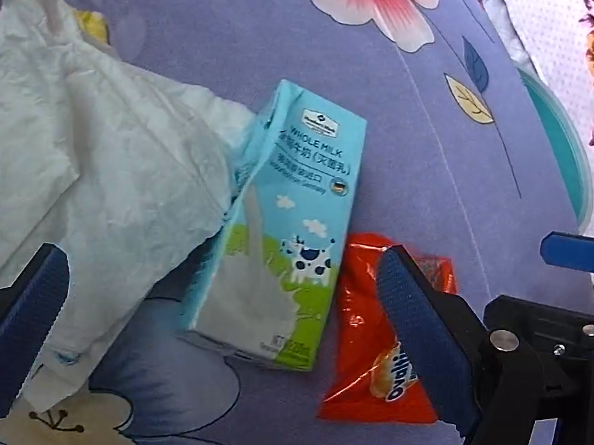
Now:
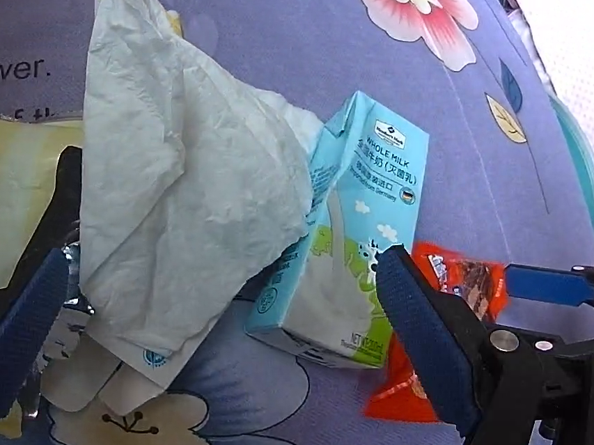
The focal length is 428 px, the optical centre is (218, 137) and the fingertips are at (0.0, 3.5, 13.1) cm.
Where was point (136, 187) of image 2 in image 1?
[31, 192]
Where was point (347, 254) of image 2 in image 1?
[266, 252]
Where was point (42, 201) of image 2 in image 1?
out of view
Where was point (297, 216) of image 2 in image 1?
[202, 217]
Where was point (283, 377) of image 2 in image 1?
[210, 378]
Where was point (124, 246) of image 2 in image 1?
[22, 250]
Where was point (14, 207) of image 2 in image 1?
out of view
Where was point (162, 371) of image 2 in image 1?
[74, 371]
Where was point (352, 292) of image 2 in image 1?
[272, 292]
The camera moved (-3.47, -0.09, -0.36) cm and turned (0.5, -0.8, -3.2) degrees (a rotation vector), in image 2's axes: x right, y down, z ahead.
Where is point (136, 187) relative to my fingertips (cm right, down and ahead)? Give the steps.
Same point in image 1: (31, 192)
Lens distortion: too large to triangulate
Estimated depth: about 13.5 cm
Right of the camera = (x - centre x) * depth / focal length = (136 - 218) * 13.5 / 428 = -2.6 cm
Down from the camera = (y - centre y) * depth / focal length = (187 - 137) * 13.5 / 428 = 1.6 cm
From the fingertips = (right, down, depth) - fingertips = (-2.6, 1.6, 13.5) - (0.0, 3.5, 13.1) = (-2.6, -1.9, 0.4) cm
If I closed now, would that point be between the fingertips? maybe
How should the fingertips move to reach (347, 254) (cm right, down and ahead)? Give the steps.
Same point in image 1: (266, 252)
Lens distortion: too large to triangulate
Estimated depth: about 16.1 cm
Right of the camera: about 5.1 cm
Down from the camera: about 4.7 cm
From the fingertips = (right, down, depth) - fingertips = (5.1, 4.7, 16.1) - (0.0, 3.5, 13.1) = (5.1, 1.2, 3.0) cm
If I closed now, would that point be between the fingertips? no
